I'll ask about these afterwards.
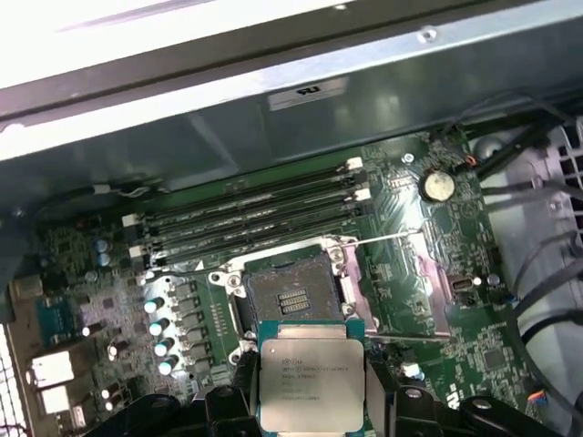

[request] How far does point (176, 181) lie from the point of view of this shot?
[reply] 226 mm.
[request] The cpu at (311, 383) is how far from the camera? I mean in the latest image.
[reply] 148 mm.
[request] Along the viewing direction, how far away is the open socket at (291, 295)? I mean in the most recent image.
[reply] 241 mm.
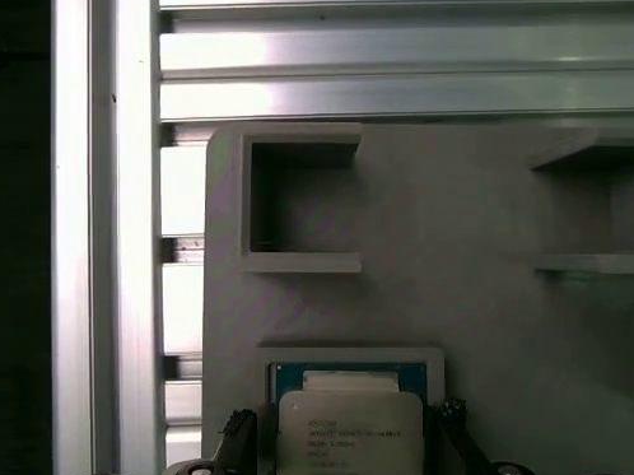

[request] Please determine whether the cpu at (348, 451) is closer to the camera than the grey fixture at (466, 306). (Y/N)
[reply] Y.
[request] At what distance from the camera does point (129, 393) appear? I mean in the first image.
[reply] 239 mm.
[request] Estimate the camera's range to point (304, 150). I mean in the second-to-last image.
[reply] 234 mm.
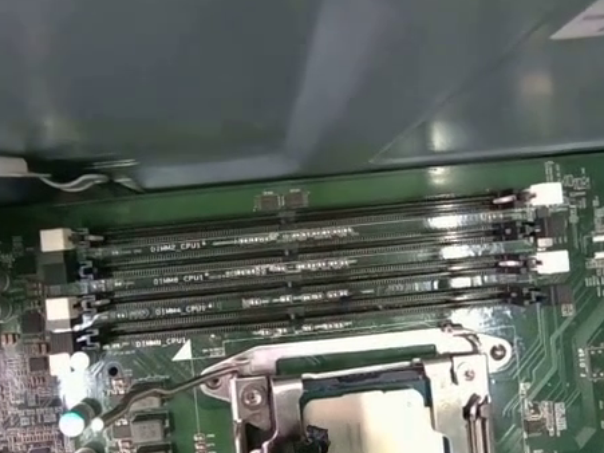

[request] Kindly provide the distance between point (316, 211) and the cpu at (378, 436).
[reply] 75 mm.
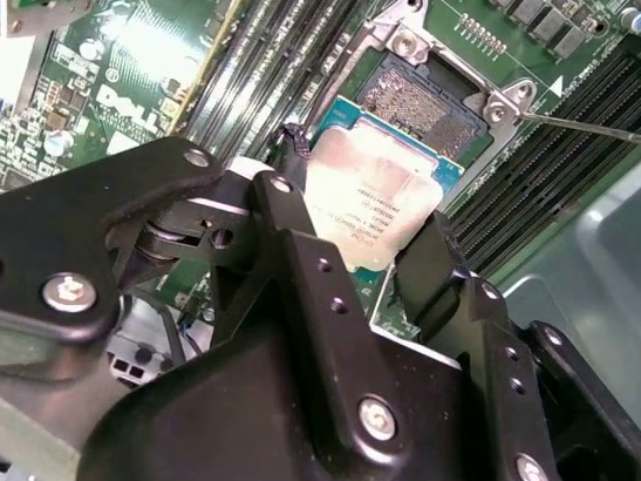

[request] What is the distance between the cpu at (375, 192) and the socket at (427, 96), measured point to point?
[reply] 65 mm.
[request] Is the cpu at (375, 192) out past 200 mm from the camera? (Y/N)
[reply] N.
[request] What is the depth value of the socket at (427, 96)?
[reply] 181 mm.
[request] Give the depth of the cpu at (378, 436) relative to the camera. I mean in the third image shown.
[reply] 167 mm.
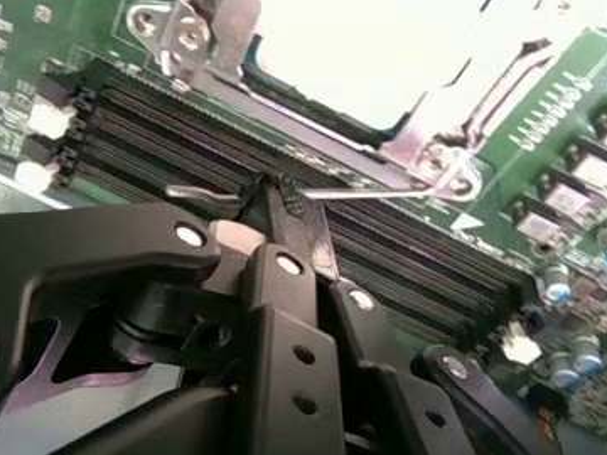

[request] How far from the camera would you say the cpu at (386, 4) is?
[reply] 154 mm.
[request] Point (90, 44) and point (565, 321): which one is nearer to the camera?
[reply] Point (90, 44).
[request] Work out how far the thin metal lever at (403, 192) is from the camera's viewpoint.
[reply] 184 mm.
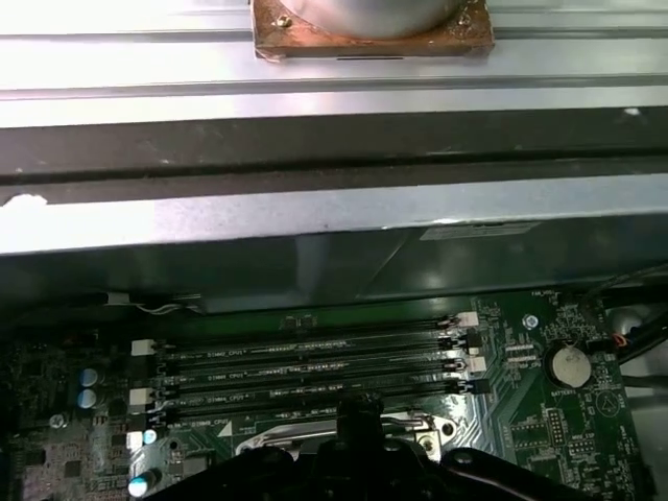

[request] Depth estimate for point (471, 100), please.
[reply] 267 mm.
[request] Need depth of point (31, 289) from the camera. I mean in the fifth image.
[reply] 81 mm.
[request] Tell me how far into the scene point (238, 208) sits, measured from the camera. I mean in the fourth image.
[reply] 104 mm.
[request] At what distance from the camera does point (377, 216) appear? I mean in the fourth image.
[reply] 145 mm.
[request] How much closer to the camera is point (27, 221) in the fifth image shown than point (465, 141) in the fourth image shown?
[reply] 99 mm.
